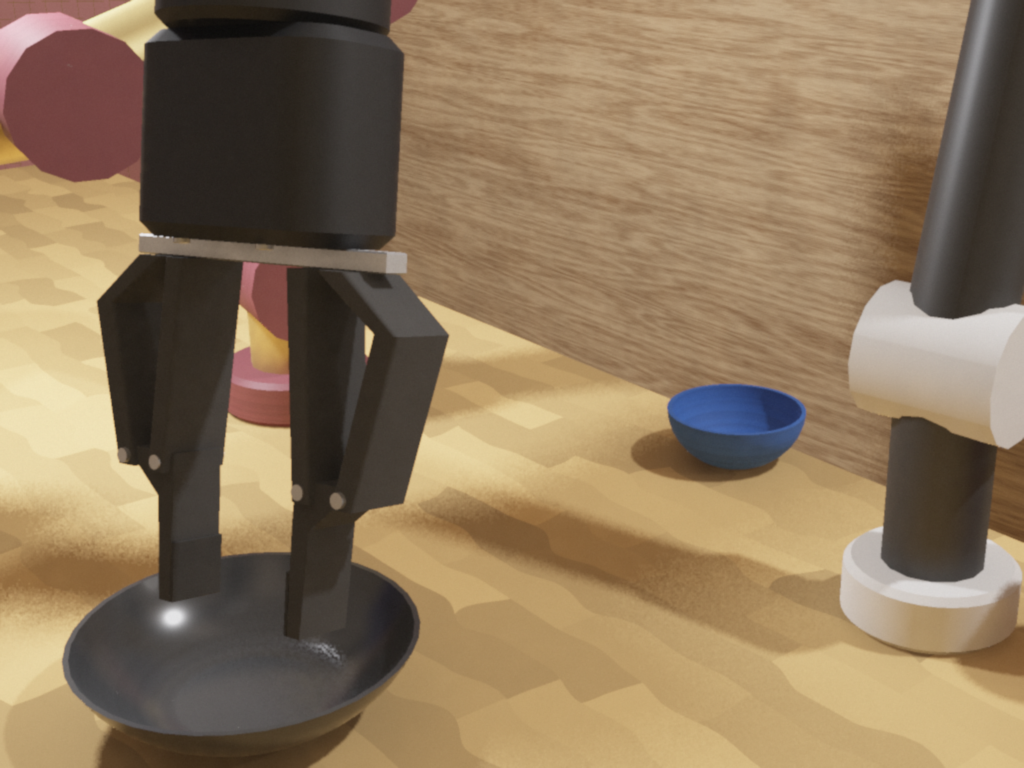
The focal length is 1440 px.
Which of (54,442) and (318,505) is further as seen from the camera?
(54,442)

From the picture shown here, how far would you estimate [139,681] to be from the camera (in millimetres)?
750

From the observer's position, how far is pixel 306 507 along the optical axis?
1.331ft

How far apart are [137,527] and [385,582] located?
23.8 centimetres

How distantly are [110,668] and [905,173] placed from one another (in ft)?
2.970

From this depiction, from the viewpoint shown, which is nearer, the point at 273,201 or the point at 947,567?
the point at 273,201

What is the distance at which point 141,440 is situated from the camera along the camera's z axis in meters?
0.449

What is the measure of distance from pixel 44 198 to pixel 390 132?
1.532m

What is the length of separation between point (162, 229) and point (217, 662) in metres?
0.412

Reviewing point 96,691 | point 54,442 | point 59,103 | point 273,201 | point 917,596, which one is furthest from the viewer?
point 54,442

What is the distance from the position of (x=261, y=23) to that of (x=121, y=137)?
1.570 feet

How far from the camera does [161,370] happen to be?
43.4cm

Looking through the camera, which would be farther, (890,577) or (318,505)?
(890,577)

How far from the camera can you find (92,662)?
0.734 m

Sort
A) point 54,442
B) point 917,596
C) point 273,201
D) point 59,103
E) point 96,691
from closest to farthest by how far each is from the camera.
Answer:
1. point 273,201
2. point 96,691
3. point 917,596
4. point 59,103
5. point 54,442

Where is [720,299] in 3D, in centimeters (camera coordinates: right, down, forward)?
(23.0, -9.3, 159.1)

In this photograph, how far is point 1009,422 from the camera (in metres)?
0.742

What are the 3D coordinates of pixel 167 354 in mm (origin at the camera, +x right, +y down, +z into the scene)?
(-103, -9, 432)

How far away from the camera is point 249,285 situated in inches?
41.62

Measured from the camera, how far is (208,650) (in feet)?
2.577

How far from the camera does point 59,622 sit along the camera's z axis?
82.9 centimetres

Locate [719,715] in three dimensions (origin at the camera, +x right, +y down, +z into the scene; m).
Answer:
(0.105, 0.167, 0.730)

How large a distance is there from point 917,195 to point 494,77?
661mm
